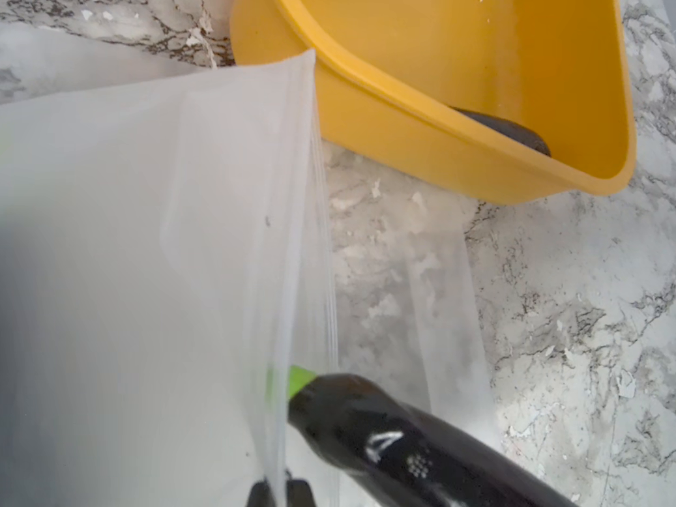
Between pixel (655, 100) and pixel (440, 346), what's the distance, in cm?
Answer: 41.5 centimeters
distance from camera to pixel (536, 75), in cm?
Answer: 34.4 centimeters
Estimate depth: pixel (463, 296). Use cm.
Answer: 28.7 centimeters
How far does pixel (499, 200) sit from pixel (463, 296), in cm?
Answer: 6.0 centimeters
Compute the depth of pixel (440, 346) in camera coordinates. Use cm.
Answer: 26.8 centimeters
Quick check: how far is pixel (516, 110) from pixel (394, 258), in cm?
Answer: 16.3 centimeters
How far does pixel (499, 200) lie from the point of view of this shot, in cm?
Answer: 29.1 centimeters
